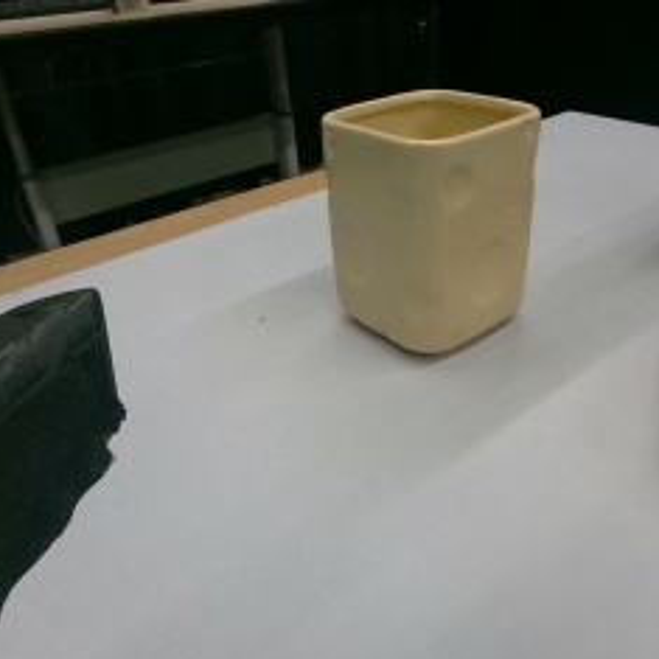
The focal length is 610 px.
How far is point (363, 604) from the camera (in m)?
0.195
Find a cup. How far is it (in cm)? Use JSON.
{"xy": [430, 150], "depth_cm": 24.3}
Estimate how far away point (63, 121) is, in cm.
173.4
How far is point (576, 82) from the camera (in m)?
1.167
